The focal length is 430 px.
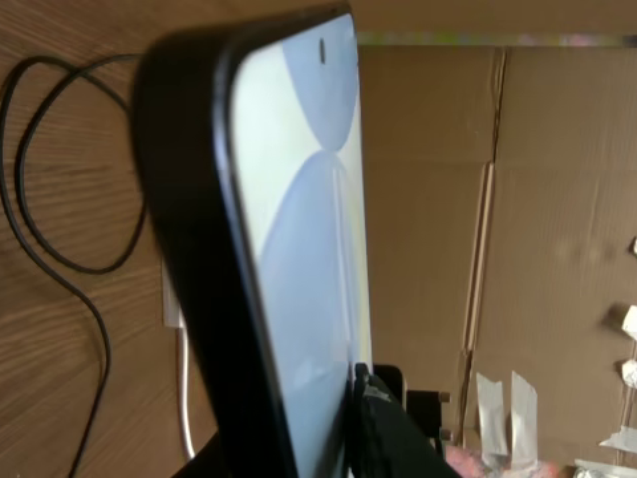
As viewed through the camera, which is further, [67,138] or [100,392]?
[100,392]

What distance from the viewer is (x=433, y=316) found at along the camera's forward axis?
0.877 metres

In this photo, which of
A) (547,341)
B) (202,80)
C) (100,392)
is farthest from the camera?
(547,341)

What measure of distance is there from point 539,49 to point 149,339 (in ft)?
2.620

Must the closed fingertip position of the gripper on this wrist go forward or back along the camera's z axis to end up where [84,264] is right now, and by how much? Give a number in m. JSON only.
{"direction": "forward", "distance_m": 0.322}

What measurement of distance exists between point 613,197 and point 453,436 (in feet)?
1.881

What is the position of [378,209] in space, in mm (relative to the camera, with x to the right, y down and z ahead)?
(122, -60, 870)

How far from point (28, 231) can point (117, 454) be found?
0.928 ft

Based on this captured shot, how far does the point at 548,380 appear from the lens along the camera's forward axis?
0.846 m

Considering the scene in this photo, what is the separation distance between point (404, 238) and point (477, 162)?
201 millimetres

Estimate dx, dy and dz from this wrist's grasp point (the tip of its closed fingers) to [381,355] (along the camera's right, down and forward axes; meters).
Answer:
(0.133, 0.213, 0.819)

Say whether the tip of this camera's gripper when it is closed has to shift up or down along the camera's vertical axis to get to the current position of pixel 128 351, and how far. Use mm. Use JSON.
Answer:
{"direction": "down", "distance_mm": 94}

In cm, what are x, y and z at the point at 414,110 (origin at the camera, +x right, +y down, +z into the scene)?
(18.5, -24.7, 82.8)

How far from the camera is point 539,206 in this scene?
0.802m

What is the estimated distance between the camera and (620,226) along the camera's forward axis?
0.777 m

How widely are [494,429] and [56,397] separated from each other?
0.819m

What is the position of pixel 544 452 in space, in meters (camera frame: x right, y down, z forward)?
(0.465, 0.438, 0.869)

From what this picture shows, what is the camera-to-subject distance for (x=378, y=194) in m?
0.865

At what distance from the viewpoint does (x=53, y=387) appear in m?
0.393

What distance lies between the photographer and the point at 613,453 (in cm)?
84.1

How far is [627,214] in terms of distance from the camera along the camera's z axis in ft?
2.530

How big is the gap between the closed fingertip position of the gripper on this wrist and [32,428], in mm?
394

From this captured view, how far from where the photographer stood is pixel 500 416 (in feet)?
2.879

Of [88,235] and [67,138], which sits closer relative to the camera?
[67,138]

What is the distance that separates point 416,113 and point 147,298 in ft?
1.931

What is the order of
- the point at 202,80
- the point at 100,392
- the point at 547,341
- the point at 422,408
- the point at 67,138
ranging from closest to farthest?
the point at 202,80 → the point at 422,408 → the point at 67,138 → the point at 100,392 → the point at 547,341

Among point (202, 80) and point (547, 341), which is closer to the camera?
point (202, 80)
